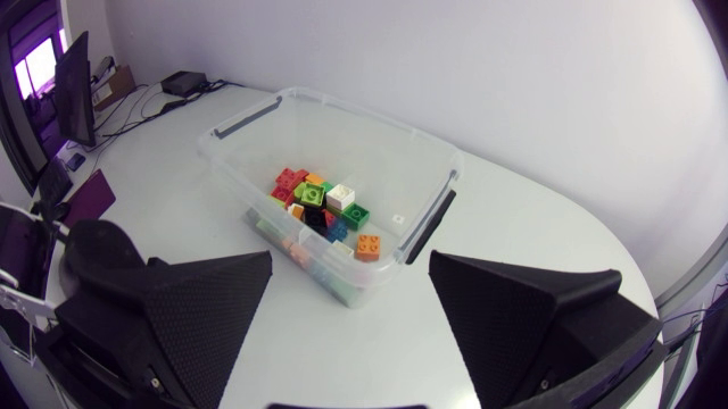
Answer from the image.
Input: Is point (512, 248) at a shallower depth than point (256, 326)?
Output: No.
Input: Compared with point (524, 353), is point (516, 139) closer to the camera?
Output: No.
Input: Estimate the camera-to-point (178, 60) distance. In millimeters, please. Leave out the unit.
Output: 906
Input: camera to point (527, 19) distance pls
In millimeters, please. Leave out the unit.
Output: 318
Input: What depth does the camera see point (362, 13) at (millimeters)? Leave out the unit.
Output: 479
